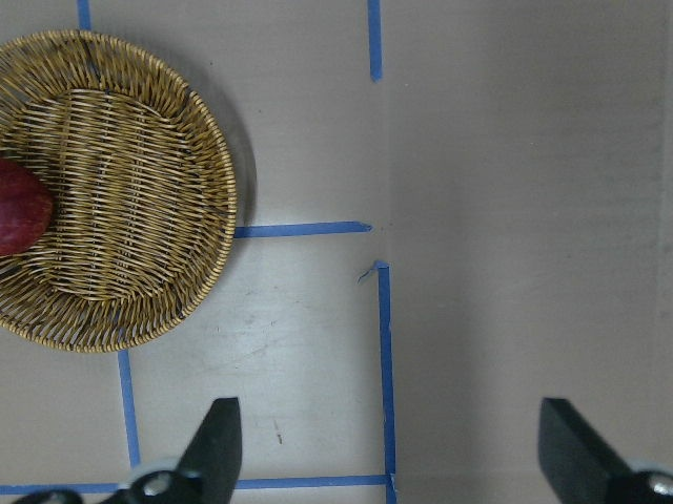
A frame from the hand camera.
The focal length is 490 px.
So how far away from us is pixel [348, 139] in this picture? 41.0 centimeters
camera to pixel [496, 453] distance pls 44.6 centimeters
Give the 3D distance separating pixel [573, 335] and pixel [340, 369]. 20.8 centimeters
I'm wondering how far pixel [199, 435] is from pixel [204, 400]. 34.2 centimeters
